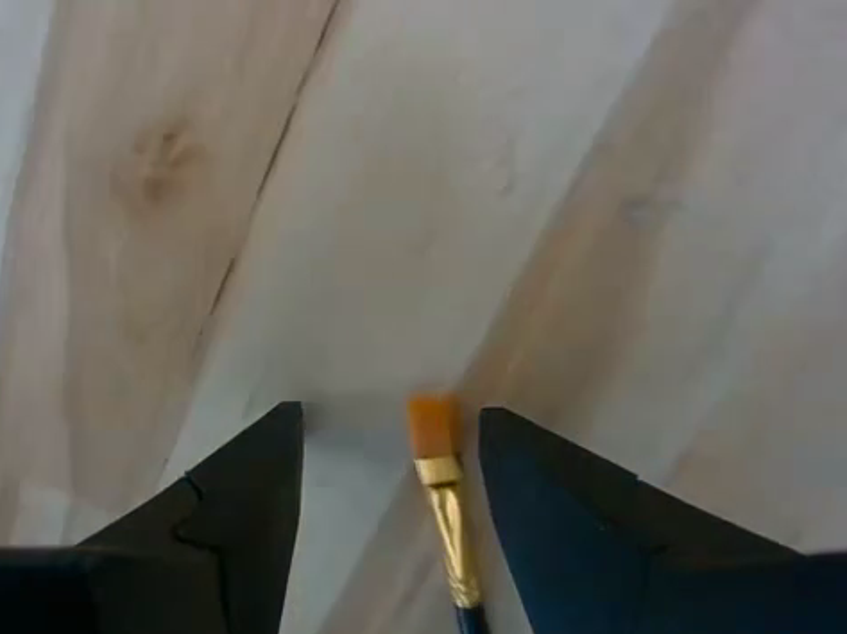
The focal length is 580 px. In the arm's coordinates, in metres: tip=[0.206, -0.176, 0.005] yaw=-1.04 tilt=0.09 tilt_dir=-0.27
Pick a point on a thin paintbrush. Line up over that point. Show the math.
Thin paintbrush: pixel (439, 493)
Spot straight below the gripper: (391, 422)
Error right in the image ≈ 0.009 m
Error up in the image ≈ -0.014 m
Image right, in the arm's axes = (cos(yaw), sin(yaw)) = (cos(-1.04), sin(-1.04)) = (0.506, -0.862)
Image up, in the arm's axes = (-sin(yaw), cos(yaw)) = (0.862, 0.506)
Move = error right × image right + error up × image up = 0.009 × (0.506, -0.862) + (-0.014) × (0.862, 0.506) = (-0.008, -0.015) m
Target = tip + move = (0.206, -0.176) + (-0.008, -0.015) = (0.198, -0.191) m
Length of the move = √((-0.008)² + (-0.015)²) = 0.017 m
Lined up before moving (within 0.02 m)? 0.017 < 0.02, so yes
